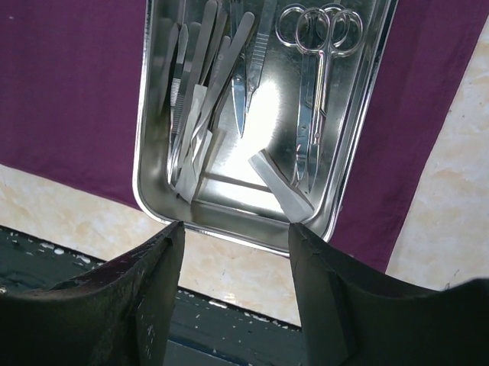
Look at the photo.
**how much further forward from the fingertips to the tray at <142, 152>
Options: 0.038 meters | 0.060 meters | 0.093 meters**
0.093 meters

